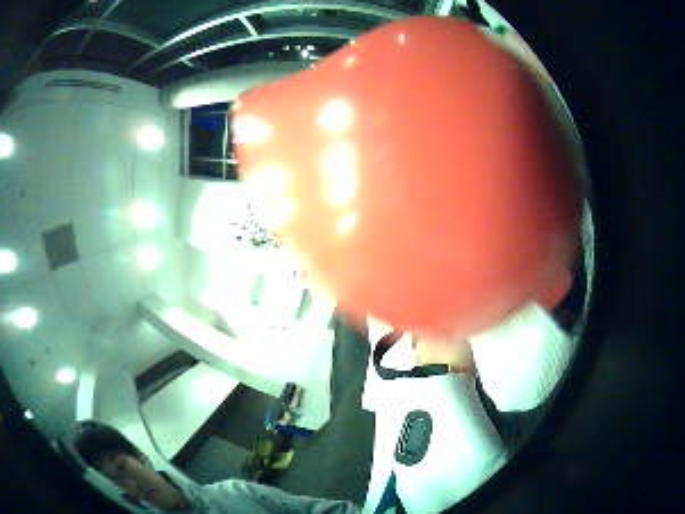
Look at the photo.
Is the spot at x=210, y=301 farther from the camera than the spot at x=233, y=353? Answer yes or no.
Yes
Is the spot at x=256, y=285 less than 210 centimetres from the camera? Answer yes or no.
No
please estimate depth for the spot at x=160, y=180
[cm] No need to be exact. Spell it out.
One hundred ninety-five centimetres
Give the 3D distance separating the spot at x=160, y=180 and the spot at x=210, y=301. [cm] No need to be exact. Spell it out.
Three hundred one centimetres
